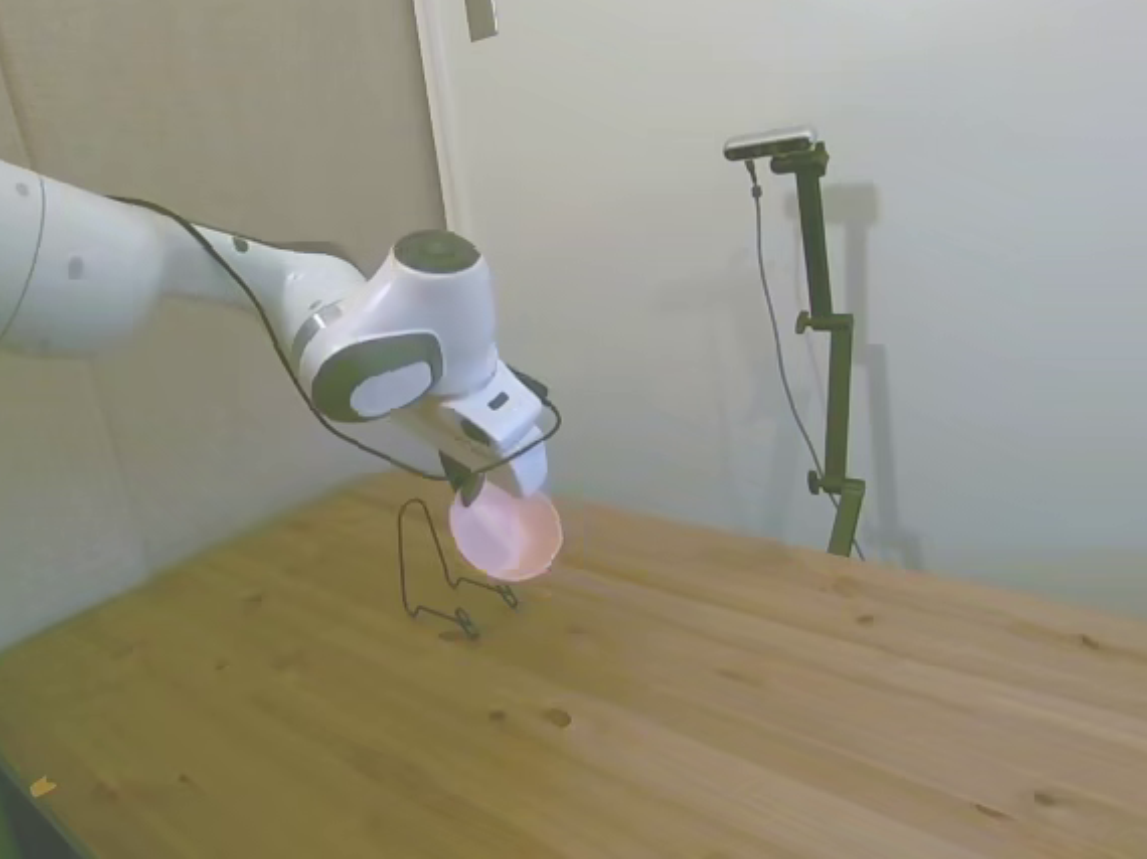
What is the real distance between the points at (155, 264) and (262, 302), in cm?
17.1
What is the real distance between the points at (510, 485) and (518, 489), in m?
0.014
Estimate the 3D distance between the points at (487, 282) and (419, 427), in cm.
21.8
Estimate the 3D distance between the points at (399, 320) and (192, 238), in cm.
16.4
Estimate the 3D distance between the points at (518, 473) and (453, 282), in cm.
19.6
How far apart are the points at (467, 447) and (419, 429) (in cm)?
7.3
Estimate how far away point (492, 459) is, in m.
0.747
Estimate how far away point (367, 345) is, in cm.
60.7
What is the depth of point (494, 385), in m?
0.719
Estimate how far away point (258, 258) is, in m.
0.647
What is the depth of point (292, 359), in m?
0.638
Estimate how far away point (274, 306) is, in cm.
66.4
